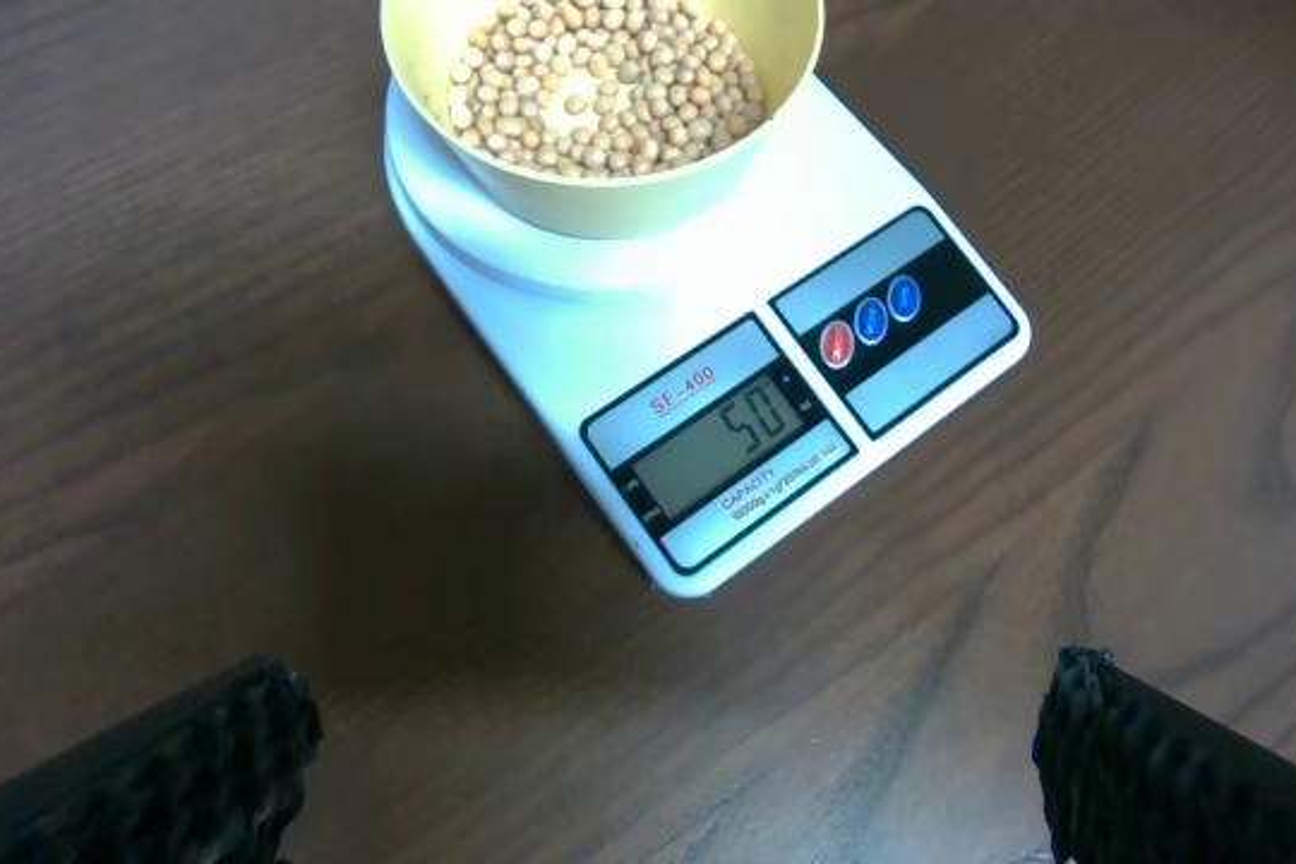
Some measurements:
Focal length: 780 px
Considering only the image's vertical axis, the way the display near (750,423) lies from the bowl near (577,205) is down.
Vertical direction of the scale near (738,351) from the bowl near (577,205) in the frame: down
